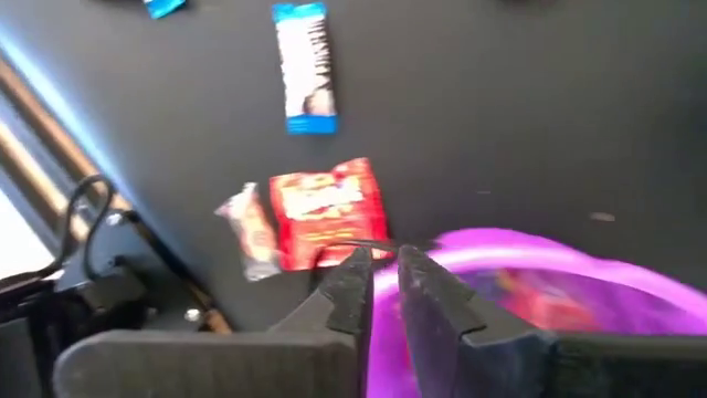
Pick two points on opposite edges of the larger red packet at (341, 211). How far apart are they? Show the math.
Physical span ≈ 8.0 cm
Edges: (279, 225), (380, 203)
Span in pixels = sqrt((380 - 279)^2 + (225 - 203)^2) = 103 px
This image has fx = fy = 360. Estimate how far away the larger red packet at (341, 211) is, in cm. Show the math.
Distance = focal length * physical span / span in pixels = 360 * 8.0 / 103 = 28.0 cm
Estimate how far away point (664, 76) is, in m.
0.212
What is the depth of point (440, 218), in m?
0.253
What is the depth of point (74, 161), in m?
0.323
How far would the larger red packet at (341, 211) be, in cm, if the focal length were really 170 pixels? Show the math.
Distance = focal length * physical span / span in pixels = 170 * 8.0 / 103 = 13.2 cm
